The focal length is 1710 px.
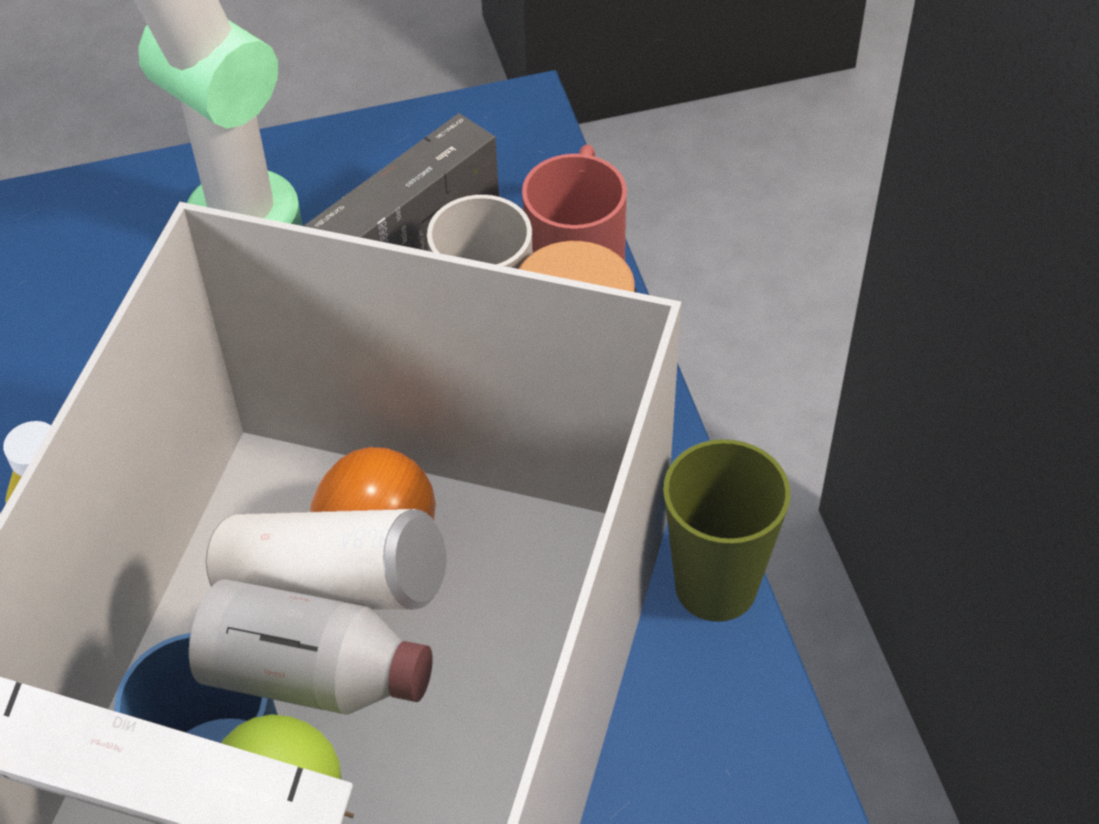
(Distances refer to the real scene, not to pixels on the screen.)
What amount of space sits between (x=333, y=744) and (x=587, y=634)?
0.24 metres

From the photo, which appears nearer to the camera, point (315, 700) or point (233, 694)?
point (315, 700)

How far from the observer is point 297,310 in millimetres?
1044

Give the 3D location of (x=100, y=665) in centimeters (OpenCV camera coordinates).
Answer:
(-26.7, 15.0, 101.7)

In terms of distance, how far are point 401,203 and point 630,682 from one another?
366 mm

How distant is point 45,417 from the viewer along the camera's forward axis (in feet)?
3.88

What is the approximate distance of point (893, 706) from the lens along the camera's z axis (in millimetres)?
1904

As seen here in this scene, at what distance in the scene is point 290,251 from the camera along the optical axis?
100.1cm

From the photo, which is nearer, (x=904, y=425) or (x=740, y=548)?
(x=740, y=548)

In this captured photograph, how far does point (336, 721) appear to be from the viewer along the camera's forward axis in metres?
1.03

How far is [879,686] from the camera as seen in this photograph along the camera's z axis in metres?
1.92

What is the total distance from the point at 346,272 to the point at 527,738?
29.7 cm

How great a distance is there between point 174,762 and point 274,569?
0.602ft

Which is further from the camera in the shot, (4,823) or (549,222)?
(549,222)

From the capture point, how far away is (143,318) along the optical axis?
97.5cm

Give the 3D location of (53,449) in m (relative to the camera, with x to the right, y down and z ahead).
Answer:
(-0.260, 0.019, 0.900)

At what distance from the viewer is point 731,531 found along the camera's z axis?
3.556 ft

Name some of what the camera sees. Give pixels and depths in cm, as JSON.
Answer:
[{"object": "bottle", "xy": [302, 649], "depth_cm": 88.2}, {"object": "can", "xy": [334, 555], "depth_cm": 90.6}]
